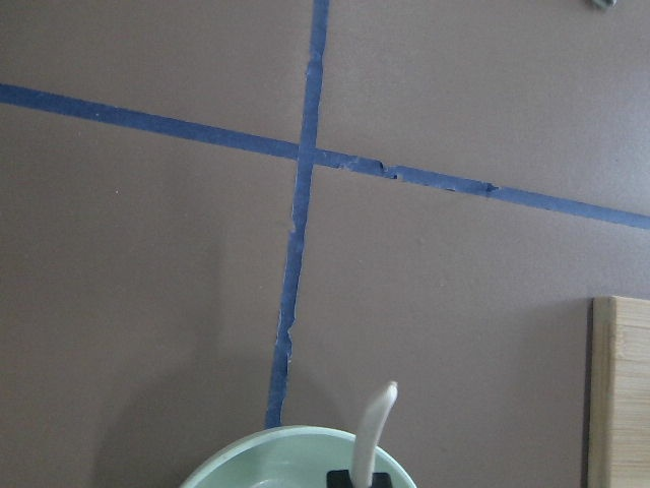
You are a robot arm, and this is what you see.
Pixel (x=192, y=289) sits twenty-five centimetres from the camera.
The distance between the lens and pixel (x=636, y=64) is thirty-seven centimetres.
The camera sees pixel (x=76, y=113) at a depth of twenty-five centimetres.
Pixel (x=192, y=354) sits twenty-five centimetres from the camera.
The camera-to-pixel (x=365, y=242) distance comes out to twenty-nine centimetres.
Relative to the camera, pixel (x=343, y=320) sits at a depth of twenty-eight centimetres.
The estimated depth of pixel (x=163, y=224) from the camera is twenty-five centimetres.
